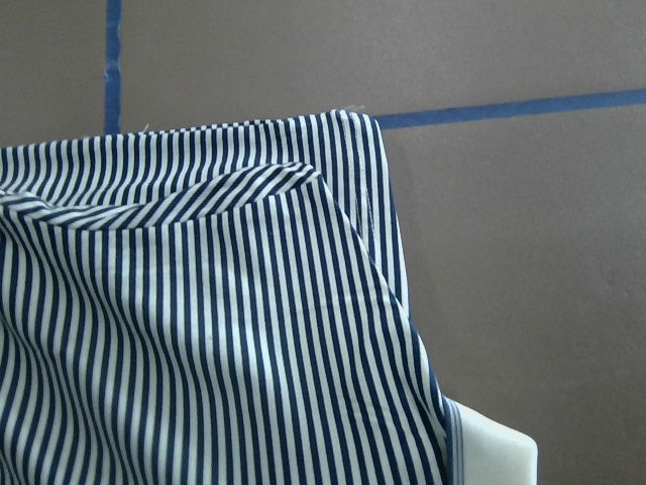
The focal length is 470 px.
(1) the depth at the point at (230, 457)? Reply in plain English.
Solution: Depth: 8.4 in.
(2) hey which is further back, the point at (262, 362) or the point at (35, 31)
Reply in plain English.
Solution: The point at (35, 31).
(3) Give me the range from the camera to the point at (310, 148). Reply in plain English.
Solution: The point at (310, 148) sits about 10.3 in away.
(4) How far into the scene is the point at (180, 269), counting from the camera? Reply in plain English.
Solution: I'd estimate 9.4 in.
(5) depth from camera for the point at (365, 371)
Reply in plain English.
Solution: About 8.9 in.
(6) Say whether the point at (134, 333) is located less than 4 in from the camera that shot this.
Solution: No
